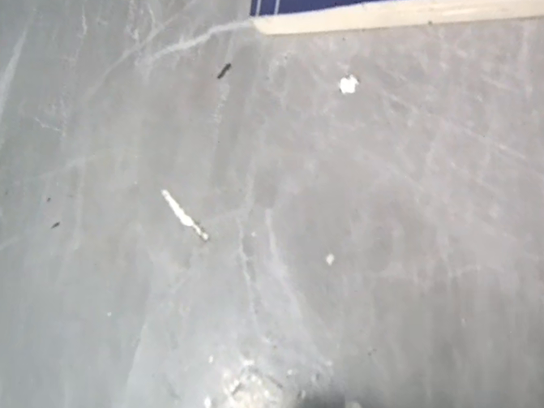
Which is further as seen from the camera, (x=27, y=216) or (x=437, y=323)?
(x=27, y=216)

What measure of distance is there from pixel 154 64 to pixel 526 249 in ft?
0.367

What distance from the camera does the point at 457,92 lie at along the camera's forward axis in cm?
12.0

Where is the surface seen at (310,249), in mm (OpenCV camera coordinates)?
(10, 10, 130)

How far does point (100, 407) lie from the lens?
0.148m

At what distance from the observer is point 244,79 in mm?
149

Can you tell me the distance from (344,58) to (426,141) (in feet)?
0.100

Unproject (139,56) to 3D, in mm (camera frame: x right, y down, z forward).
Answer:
(-35, -40, 167)

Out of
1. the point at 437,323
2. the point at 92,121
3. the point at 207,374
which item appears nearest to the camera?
the point at 437,323

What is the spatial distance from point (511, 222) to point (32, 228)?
0.423ft

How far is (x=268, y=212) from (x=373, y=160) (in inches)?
1.12

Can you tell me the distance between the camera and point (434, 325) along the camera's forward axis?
0.113 m

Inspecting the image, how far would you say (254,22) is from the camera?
0.471 ft

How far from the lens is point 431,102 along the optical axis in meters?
0.123

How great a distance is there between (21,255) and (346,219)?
0.093 meters

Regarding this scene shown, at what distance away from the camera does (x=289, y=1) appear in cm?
13.8

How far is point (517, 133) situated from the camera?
112 millimetres

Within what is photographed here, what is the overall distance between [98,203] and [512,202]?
109 mm

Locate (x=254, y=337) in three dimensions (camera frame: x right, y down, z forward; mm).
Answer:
(-2, 28, 133)

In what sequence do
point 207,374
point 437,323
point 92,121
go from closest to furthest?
point 437,323 < point 207,374 < point 92,121

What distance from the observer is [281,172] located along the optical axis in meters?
0.138

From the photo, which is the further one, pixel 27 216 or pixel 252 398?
pixel 27 216
